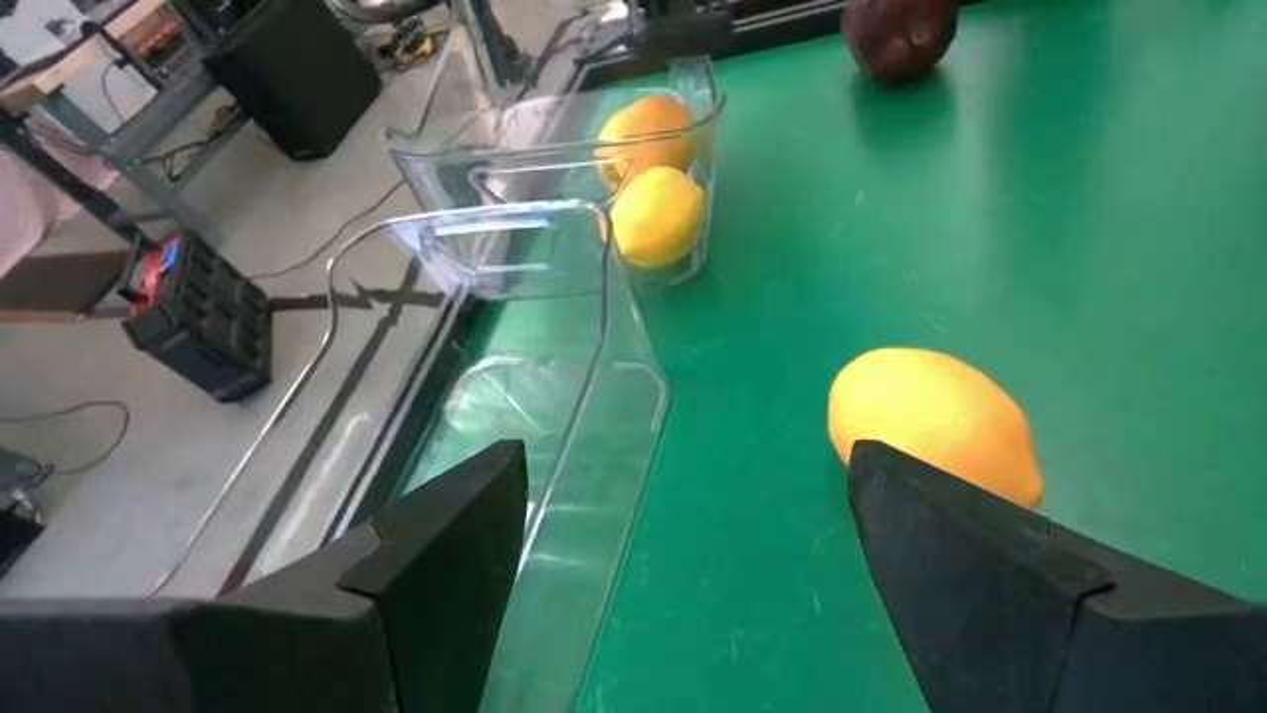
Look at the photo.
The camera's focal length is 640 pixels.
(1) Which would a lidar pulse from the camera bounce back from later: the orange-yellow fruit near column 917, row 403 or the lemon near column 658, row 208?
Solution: the lemon
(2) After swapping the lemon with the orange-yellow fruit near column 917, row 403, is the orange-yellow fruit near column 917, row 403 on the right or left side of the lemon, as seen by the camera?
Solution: left
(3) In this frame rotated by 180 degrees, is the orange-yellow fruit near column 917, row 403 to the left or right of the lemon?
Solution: left
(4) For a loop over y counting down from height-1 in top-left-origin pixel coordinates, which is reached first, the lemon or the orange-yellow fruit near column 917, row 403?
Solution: the orange-yellow fruit
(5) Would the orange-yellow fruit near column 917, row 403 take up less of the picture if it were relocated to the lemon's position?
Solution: yes
